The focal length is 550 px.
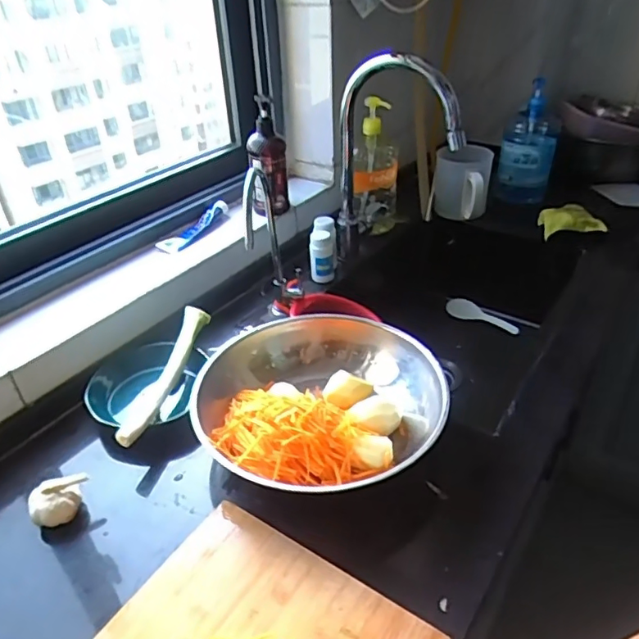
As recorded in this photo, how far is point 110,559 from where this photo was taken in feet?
1.915

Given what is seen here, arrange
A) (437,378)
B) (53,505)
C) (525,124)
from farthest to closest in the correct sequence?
(525,124) > (437,378) > (53,505)

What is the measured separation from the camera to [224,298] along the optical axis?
1.010 m

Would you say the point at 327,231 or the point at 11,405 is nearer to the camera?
the point at 11,405

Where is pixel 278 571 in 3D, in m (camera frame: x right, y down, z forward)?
(-0.041, 0.247, 0.536)

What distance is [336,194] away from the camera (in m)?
1.174

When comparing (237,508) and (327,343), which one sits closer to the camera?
(237,508)

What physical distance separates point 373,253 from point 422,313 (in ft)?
0.607

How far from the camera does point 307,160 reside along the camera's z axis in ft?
3.918

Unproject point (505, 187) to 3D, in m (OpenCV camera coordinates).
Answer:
(0.436, -0.309, 1.280)

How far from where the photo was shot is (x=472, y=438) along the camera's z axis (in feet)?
2.237

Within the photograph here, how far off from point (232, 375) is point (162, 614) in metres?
0.316

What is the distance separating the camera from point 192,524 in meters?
0.605

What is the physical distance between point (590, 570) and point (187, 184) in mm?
1258

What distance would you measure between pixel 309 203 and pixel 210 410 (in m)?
0.573

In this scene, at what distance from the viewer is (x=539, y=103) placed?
50.12 inches

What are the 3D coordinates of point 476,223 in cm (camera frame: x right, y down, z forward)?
(34.8, -21.3, 121.3)

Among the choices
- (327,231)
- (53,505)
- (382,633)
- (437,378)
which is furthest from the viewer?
(327,231)

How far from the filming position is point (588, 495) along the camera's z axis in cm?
129.3

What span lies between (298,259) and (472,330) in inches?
17.16

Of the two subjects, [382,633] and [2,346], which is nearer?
[382,633]

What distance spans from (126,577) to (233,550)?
11.6cm

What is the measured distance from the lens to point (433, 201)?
1244 mm
